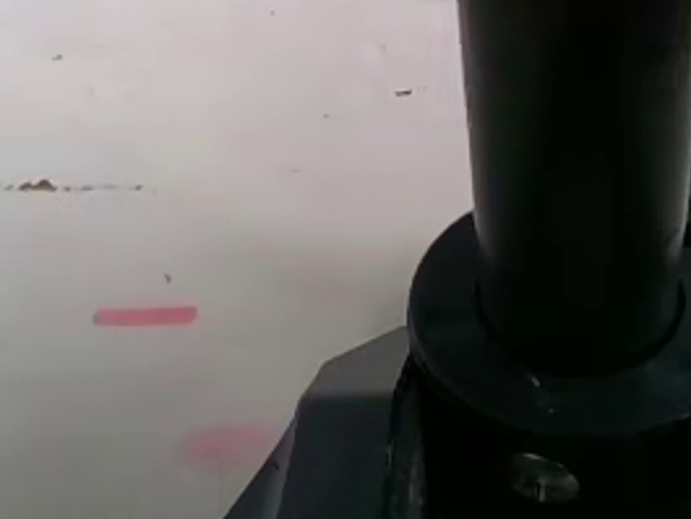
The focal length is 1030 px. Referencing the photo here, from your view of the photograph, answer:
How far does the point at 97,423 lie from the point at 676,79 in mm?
66

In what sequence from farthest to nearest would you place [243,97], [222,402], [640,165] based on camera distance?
1. [243,97]
2. [222,402]
3. [640,165]

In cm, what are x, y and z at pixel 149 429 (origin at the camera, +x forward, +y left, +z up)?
(10.1, 1.9, -1.6)

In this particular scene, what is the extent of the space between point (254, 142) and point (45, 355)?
37mm

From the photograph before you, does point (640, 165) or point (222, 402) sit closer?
point (640, 165)

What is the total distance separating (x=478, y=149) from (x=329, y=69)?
73mm

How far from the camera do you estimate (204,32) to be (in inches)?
5.66

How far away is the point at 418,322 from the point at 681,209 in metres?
0.022

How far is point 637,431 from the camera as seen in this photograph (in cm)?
7.2

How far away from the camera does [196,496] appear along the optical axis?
9.6 centimetres

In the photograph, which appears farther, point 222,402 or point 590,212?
point 222,402

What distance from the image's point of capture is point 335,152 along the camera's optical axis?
12.8 cm

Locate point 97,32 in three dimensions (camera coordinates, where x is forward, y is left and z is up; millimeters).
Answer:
(144, 34, 31)

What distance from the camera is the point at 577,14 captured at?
2.27 inches

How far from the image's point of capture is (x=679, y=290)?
0.078 metres

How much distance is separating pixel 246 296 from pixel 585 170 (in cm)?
5.5

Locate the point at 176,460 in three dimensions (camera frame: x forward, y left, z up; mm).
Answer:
(99, 16, -19)

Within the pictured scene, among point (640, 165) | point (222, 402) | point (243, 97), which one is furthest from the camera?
point (243, 97)

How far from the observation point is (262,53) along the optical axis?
141 millimetres

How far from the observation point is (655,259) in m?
0.070

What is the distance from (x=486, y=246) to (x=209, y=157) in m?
0.060

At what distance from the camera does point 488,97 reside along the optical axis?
0.065m
